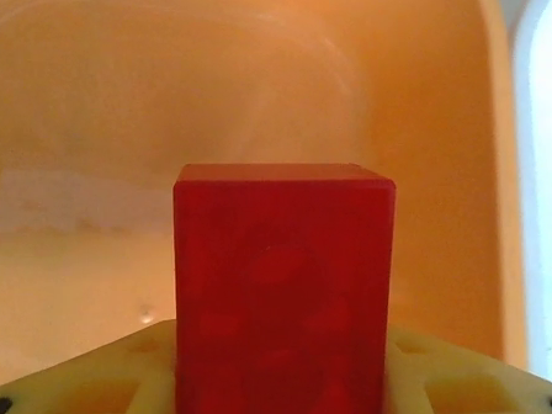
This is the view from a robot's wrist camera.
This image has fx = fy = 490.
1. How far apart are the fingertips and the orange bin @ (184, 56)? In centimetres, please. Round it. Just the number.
11
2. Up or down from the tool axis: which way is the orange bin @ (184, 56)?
up
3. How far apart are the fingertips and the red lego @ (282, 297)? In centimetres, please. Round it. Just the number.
3
